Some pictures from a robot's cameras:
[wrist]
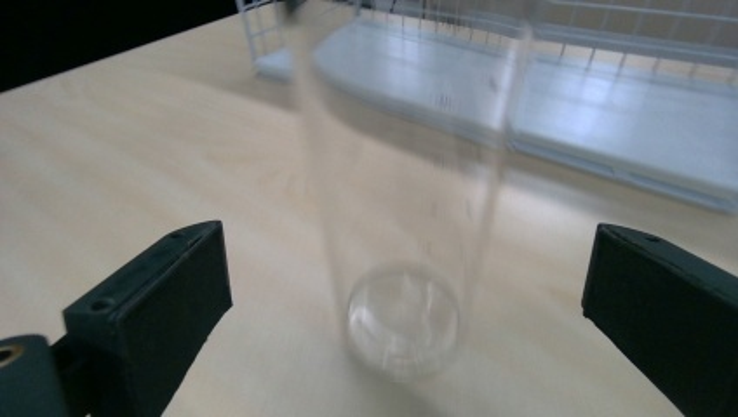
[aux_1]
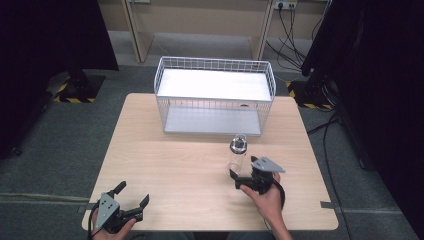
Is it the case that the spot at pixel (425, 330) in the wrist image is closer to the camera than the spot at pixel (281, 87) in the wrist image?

yes

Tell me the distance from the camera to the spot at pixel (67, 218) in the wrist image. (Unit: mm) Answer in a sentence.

The distance from the camera to the spot at pixel (67, 218) in the wrist image comes out to 239 millimetres.

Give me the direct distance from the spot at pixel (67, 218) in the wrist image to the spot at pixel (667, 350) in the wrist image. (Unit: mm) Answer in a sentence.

The vector from the spot at pixel (67, 218) in the wrist image to the spot at pixel (667, 350) in the wrist image has a length of 301 millimetres.

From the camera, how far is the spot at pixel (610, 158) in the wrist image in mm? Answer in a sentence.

The spot at pixel (610, 158) in the wrist image has a depth from the camera of 238 millimetres.

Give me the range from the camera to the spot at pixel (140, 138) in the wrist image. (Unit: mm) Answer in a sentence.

The camera sees the spot at pixel (140, 138) in the wrist image at a depth of 310 millimetres.

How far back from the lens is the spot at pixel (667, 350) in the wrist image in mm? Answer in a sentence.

The camera sees the spot at pixel (667, 350) in the wrist image at a depth of 72 millimetres.

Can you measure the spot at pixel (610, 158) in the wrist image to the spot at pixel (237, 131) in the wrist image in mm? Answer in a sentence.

In the real scene, the spot at pixel (610, 158) in the wrist image and the spot at pixel (237, 131) in the wrist image are separated by 272 millimetres, point to point.

